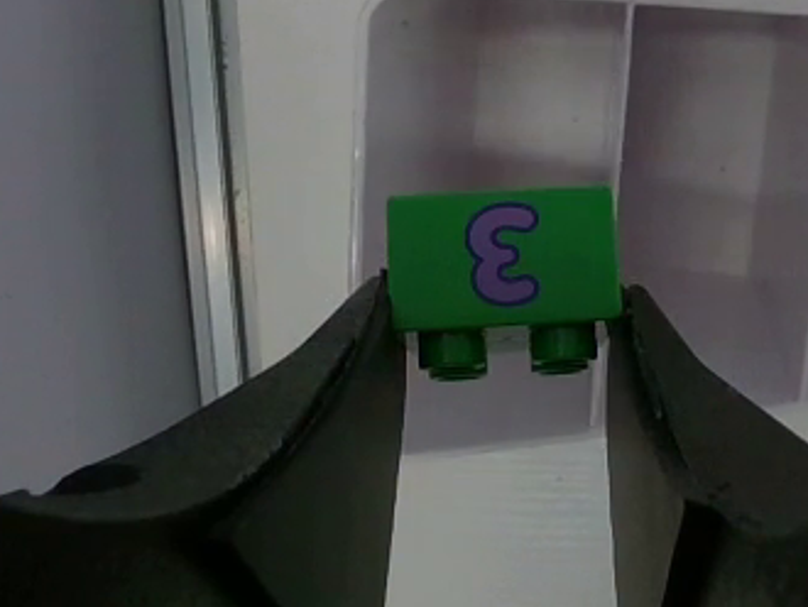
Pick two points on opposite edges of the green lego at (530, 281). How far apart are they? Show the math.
True size ~ 3.1 cm
Endpoints: (391, 288), (619, 278)
Size in pixels = sqrt((619 - 391)**2 + (288 - 278)**2) = 228 px
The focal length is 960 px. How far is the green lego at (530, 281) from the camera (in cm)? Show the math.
Distance = focal length * true size / size in pixels = 960 * 3.1 / 228 = 13.1 cm
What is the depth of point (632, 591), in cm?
11.0
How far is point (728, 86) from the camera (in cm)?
30.0
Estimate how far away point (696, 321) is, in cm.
27.7
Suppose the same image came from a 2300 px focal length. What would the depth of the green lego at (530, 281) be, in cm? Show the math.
Distance = focal length * true size / size in pixels = 2300 * 3.1 / 228 = 31.3 cm
